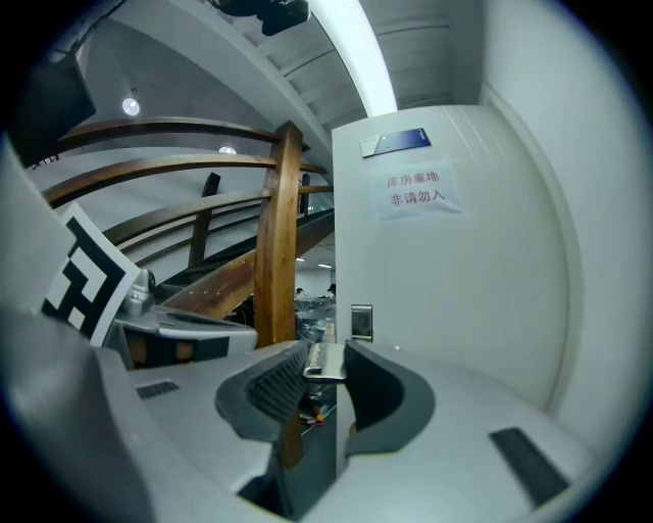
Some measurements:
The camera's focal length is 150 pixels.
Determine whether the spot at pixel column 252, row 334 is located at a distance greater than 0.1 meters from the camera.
Yes.
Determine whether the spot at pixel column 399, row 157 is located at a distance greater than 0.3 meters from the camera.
Yes.
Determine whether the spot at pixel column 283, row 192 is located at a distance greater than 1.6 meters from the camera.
No.
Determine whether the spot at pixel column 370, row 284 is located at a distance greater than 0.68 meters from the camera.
No.
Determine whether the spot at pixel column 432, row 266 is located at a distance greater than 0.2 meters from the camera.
Yes.
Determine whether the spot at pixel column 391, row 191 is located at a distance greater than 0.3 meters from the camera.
Yes.
